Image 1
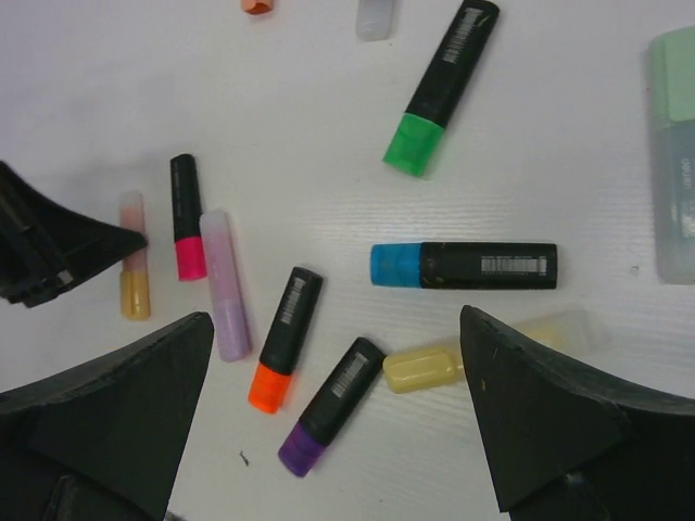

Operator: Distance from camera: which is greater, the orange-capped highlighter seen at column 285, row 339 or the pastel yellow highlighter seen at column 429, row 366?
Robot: orange-capped highlighter
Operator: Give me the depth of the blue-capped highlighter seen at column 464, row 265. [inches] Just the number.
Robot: 9.4
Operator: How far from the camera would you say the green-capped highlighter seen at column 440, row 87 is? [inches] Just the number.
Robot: 9.7
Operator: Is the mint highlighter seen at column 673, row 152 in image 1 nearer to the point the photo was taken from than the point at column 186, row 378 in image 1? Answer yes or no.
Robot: No.
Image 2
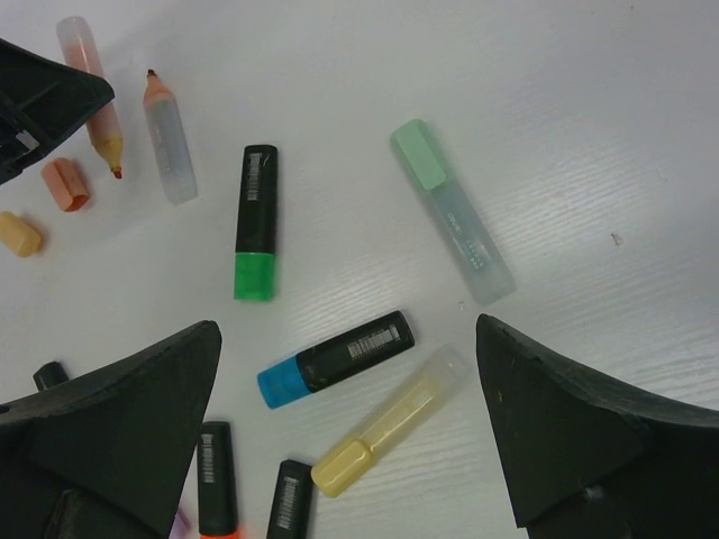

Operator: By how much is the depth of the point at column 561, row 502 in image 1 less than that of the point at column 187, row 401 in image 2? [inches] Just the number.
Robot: 1.7
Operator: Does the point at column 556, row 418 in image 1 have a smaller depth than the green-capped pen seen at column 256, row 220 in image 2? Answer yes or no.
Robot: Yes.
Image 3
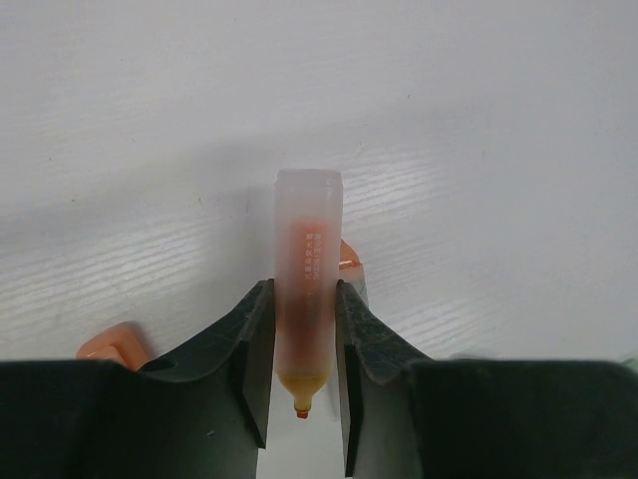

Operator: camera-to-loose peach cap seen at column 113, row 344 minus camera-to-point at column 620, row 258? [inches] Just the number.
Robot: -2.6
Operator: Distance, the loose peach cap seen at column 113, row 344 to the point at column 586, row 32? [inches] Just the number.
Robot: 11.2
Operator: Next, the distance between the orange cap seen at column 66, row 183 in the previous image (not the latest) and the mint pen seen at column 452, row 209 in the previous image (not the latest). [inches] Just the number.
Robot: 11.7
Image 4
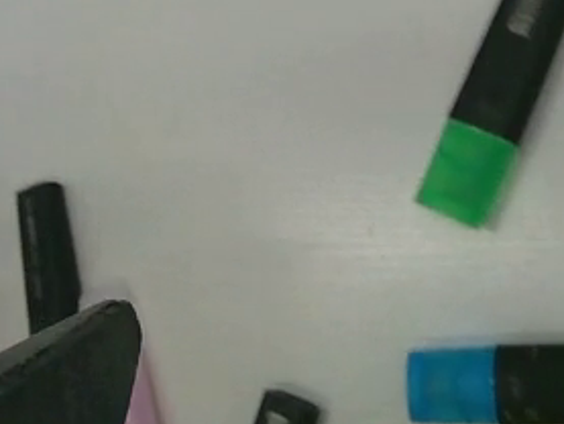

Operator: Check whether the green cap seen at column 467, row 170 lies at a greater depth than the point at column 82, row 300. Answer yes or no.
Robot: No.
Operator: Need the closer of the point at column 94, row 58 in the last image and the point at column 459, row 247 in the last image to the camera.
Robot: point at column 459, row 247 in the last image
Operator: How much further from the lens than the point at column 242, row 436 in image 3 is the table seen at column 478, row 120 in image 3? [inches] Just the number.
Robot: 4.7
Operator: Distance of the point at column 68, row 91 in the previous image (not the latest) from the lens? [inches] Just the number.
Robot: 6.4
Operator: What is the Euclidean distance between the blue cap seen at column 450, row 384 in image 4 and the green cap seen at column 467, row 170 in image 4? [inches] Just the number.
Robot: 2.8
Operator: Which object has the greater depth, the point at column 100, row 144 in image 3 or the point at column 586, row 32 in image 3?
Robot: point at column 586, row 32 in image 3
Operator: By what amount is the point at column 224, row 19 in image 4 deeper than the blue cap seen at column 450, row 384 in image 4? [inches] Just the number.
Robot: 3.2
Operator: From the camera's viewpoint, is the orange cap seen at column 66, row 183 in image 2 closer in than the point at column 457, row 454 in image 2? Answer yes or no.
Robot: No.
